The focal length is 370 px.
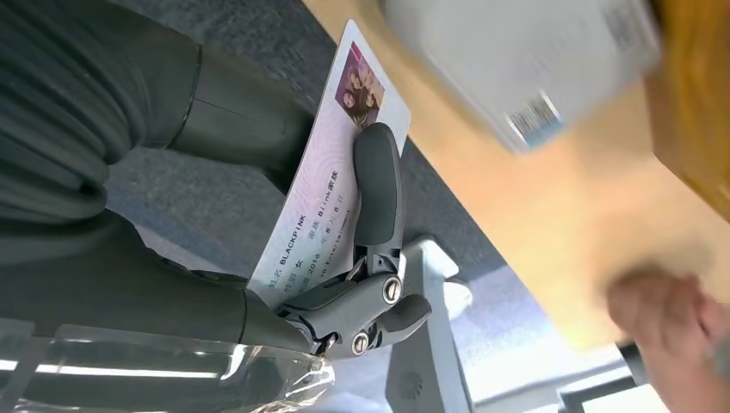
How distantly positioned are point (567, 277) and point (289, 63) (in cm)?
75.6

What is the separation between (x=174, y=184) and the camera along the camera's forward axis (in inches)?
44.89

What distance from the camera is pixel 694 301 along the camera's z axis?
0.324 metres

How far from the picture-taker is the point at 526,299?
6.018 ft

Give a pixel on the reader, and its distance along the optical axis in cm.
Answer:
(526, 65), 17.3 cm

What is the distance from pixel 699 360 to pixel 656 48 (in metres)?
0.321

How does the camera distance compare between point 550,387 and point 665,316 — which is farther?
point 550,387

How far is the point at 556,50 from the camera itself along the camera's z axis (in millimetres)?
170

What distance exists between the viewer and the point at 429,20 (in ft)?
0.508

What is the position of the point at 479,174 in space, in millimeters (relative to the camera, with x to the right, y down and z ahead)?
(80, -26, 258)

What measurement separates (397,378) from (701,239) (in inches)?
39.57

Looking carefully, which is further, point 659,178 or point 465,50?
point 659,178

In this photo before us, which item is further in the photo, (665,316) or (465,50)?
(665,316)

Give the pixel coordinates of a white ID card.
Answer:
(323, 194)

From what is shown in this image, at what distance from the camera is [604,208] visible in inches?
11.77

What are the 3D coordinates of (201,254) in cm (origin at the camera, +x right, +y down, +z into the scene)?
(-60.3, 16.0, 136.9)

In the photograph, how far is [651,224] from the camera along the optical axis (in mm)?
321

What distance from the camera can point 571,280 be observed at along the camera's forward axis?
1.212 ft

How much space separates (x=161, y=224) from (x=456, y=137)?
4.136ft
